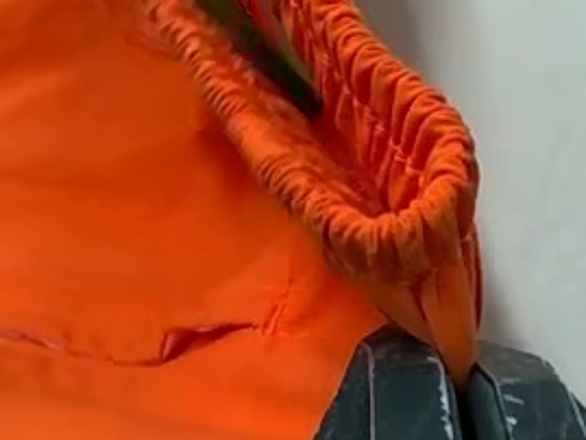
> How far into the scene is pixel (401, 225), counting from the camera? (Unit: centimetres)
8 centimetres.
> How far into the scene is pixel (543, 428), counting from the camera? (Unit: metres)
0.07 metres.
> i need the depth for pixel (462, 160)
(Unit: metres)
0.08 metres.
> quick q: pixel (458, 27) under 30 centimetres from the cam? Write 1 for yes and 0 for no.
1
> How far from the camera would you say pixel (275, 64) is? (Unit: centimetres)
12 centimetres.
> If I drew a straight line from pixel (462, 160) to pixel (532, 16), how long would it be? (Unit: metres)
0.14 metres.
